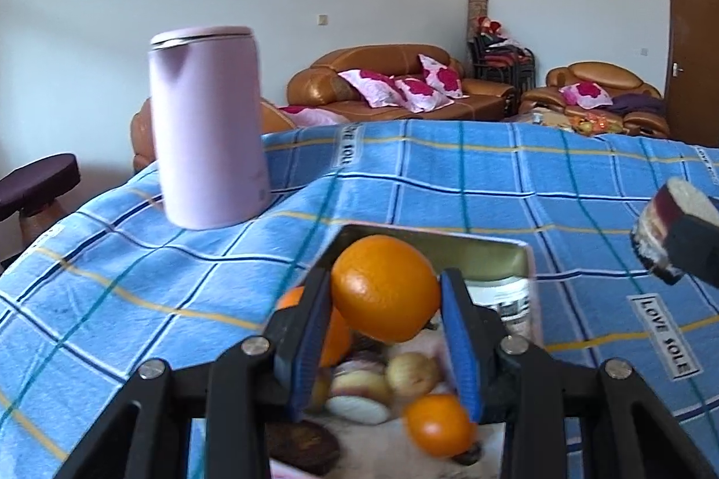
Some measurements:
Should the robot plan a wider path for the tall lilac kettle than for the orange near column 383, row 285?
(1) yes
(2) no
(1) yes

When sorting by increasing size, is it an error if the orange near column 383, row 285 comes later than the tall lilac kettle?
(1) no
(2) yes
(2) yes

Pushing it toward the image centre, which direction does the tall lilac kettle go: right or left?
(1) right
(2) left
(1) right

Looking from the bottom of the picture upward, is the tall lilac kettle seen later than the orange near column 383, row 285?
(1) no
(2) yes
(2) yes

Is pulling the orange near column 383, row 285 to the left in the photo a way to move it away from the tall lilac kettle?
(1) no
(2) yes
(1) no

